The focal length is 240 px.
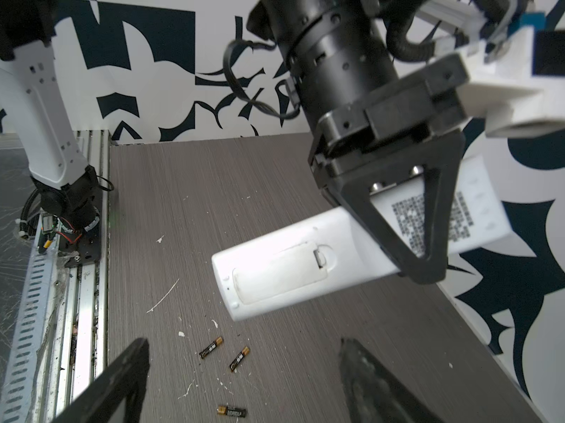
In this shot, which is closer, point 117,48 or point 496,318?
point 117,48

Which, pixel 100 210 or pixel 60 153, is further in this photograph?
pixel 100 210

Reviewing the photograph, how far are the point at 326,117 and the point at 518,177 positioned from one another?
0.582m

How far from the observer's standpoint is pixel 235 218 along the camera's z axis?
0.576 m

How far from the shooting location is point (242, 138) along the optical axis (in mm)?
778

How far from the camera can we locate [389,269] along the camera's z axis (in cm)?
15.8

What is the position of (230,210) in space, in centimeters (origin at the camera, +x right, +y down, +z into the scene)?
(-13.5, -0.1, 58.6)

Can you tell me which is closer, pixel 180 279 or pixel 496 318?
pixel 180 279

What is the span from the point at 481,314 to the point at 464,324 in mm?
48

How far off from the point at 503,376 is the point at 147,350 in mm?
703

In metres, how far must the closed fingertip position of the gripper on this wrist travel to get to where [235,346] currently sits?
0.368

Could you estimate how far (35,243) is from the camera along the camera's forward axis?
0.396 metres

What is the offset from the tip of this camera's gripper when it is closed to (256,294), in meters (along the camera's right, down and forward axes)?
(-0.003, 0.001, 0.065)

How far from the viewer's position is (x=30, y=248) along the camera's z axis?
1.276 feet

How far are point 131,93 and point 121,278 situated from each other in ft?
1.576

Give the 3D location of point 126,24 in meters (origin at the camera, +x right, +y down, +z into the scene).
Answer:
(-0.359, -0.406, 0.504)

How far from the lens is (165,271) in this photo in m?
0.449

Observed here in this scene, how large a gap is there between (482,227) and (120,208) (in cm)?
60.0

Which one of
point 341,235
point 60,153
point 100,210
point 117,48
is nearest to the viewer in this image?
point 341,235

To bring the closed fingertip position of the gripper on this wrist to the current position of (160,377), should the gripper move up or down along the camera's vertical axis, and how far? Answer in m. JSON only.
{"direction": "down", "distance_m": 0.196}

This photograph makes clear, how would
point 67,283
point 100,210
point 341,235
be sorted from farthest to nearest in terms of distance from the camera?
point 100,210 > point 67,283 > point 341,235

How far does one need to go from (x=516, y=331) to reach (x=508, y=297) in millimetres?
64

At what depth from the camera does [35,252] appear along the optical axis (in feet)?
1.271

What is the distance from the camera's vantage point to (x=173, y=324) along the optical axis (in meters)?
0.398

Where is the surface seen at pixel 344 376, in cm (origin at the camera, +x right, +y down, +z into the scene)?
(2.3, 5.9, 9.4)

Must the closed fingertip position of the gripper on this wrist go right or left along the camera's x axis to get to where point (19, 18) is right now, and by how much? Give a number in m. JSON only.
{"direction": "left", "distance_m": 0.234}

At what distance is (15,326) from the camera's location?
318 millimetres
